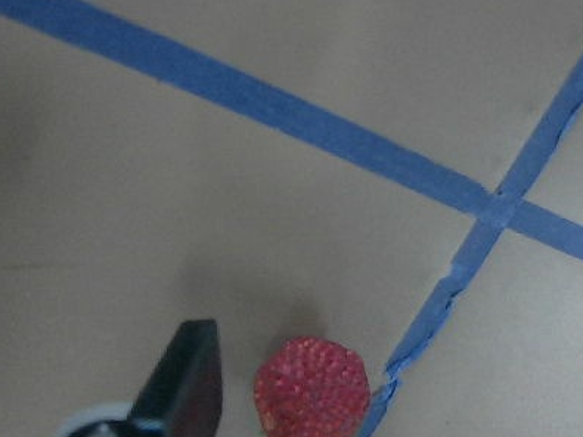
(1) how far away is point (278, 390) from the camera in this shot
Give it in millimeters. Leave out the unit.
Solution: 178
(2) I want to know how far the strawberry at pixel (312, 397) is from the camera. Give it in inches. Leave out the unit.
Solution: 7.0
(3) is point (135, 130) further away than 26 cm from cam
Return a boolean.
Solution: false
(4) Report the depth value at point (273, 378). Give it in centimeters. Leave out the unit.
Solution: 17.8
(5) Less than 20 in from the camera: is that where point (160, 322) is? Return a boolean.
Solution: true
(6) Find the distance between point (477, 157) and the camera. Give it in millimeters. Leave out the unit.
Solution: 185
